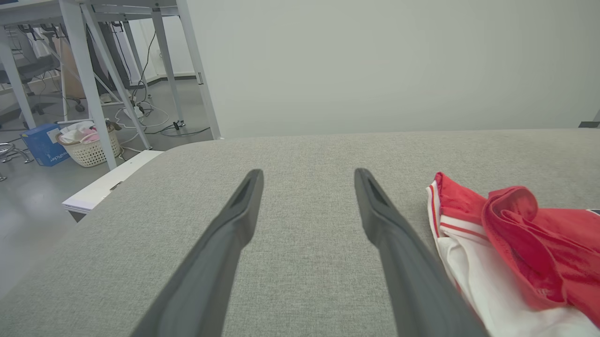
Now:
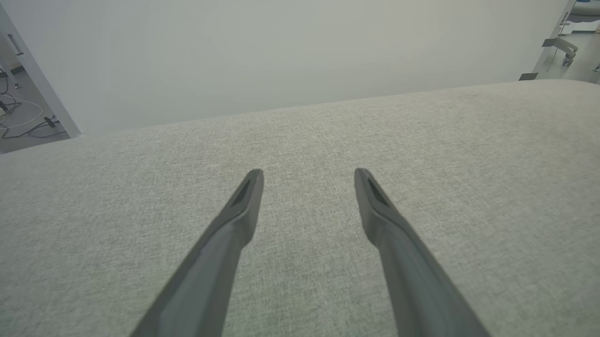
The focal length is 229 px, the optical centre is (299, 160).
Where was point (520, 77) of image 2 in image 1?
[579, 125]
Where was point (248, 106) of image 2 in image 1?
[332, 128]
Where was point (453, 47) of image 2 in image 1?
[508, 95]
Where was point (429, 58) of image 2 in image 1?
[485, 103]
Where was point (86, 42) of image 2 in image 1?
[240, 81]
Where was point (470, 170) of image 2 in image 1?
[474, 176]
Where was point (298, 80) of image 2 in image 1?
[372, 113]
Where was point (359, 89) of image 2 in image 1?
[421, 123]
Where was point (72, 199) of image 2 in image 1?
[267, 164]
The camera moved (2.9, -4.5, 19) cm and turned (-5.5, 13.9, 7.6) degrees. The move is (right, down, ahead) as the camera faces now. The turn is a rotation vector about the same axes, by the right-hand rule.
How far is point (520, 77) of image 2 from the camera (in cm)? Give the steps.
Match in image 1: (579, 125)
Lens distortion: too large to triangulate
Depth ≈ 61.7 cm
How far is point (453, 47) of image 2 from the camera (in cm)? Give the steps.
Match in image 1: (508, 95)
Lens distortion: too large to triangulate
Depth ≈ 53.1 cm
